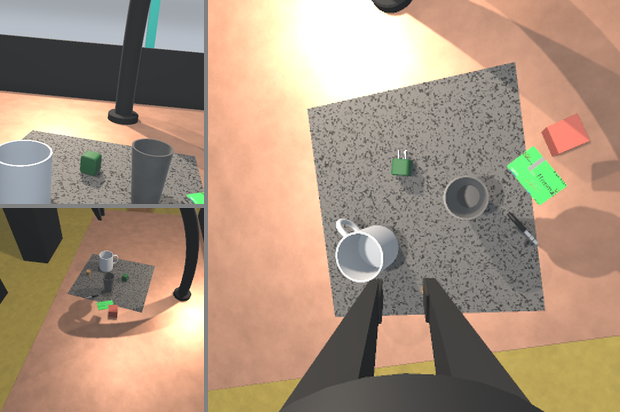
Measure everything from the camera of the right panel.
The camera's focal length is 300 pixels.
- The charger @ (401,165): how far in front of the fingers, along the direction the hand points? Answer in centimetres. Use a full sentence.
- The fingertips would come level with the charger @ (401,165) after a forward move of 37.8 cm.
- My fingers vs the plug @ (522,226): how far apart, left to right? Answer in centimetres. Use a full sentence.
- Lining my fingers up with the plug @ (522,226) takes a sideways move of 20.5 cm right.
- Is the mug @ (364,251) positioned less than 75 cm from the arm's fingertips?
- yes
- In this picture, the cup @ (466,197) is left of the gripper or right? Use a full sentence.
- With the gripper as reference, the cup @ (466,197) sits to the right.
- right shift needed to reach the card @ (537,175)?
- yes
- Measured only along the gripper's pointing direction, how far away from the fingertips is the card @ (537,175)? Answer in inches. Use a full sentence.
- Along the tool axis, the card @ (537,175) sits beyond the tool tip by 13.9 in.
